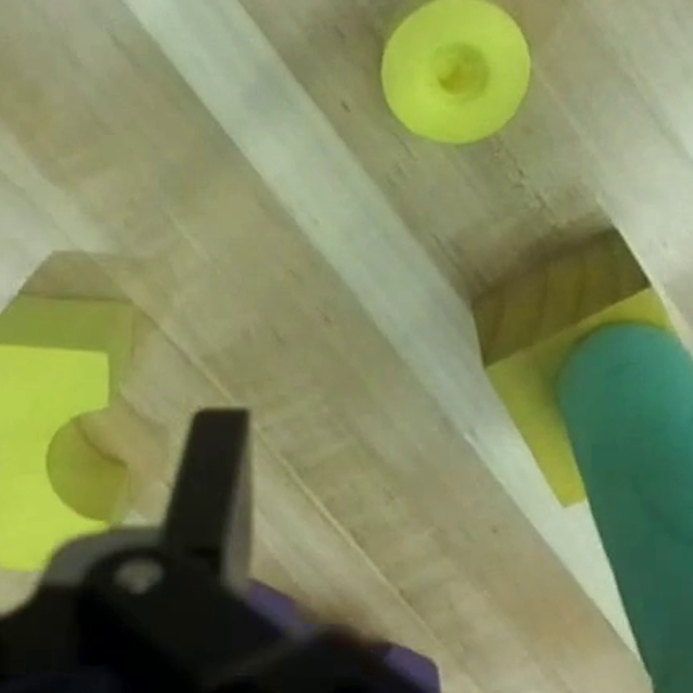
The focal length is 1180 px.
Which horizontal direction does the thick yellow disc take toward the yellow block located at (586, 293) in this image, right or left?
Right

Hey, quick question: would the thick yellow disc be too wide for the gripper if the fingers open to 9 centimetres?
No

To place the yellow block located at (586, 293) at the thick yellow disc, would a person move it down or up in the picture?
Up

